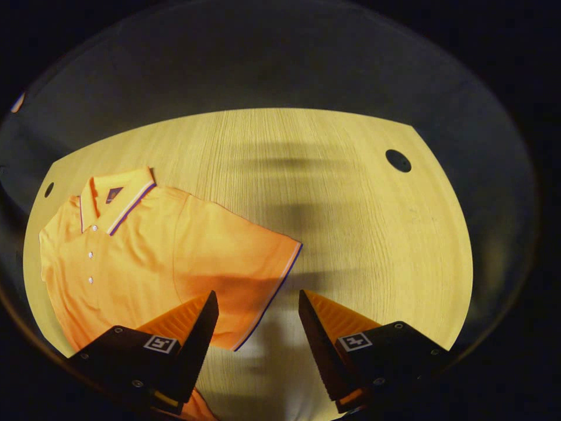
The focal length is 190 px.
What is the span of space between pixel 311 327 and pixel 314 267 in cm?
8.2

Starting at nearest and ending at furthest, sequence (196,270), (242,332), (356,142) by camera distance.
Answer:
(242,332)
(196,270)
(356,142)

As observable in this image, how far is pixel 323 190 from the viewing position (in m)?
0.221

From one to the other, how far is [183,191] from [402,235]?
0.927 feet

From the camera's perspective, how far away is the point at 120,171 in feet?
0.755

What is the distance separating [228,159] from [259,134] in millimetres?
74

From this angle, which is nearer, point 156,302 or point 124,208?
point 156,302

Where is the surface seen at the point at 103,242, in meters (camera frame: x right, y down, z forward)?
(-0.243, 0.051, 0.169)

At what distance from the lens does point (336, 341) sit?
0.221 ft

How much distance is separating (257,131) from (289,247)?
207mm

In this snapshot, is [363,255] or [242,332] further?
[363,255]

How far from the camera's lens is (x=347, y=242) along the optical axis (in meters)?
0.189

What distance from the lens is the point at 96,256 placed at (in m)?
0.157

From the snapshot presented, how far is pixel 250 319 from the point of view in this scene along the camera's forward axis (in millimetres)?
151

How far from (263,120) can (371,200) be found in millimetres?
222

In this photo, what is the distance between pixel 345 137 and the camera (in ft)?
0.895

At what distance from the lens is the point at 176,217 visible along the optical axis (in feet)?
0.645

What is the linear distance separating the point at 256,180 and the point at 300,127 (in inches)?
5.55

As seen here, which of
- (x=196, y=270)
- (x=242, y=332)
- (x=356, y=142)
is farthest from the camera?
(x=356, y=142)

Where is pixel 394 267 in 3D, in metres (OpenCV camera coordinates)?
(0.132, 0.071, 0.177)

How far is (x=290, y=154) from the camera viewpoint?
0.818 ft

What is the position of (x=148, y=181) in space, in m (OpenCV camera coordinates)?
(-0.184, -0.048, 0.213)

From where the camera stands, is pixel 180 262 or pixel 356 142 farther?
pixel 356 142
